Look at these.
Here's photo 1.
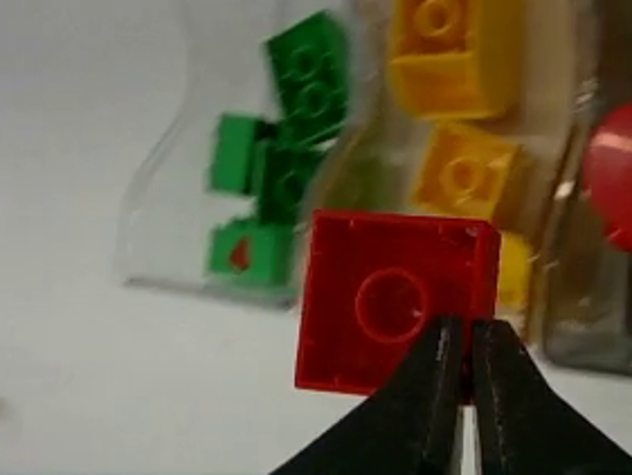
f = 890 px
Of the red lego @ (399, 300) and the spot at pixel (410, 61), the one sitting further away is the spot at pixel (410, 61).
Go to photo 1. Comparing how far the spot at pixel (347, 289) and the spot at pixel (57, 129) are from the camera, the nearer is the spot at pixel (347, 289).
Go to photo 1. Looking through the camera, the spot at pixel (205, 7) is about 40.8 centimetres away.
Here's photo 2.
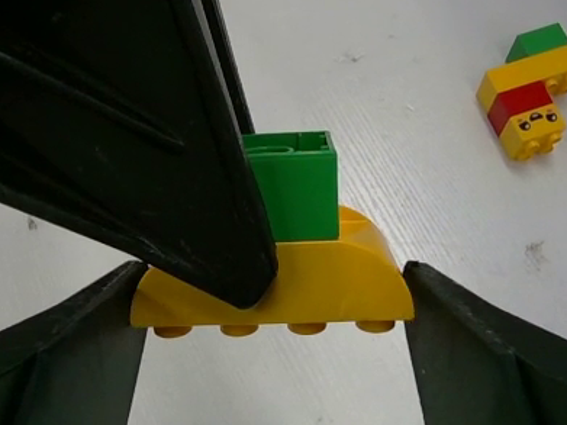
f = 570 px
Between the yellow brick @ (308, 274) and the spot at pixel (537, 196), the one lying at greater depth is the spot at pixel (537, 196).
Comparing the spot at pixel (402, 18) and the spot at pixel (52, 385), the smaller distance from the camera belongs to the spot at pixel (52, 385).
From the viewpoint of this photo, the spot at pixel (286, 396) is 36.4 centimetres away.
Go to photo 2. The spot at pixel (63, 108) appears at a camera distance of 10.1 centimetres.
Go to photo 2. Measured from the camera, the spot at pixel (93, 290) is 12.0 centimetres away.
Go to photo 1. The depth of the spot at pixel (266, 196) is 33.0 centimetres.
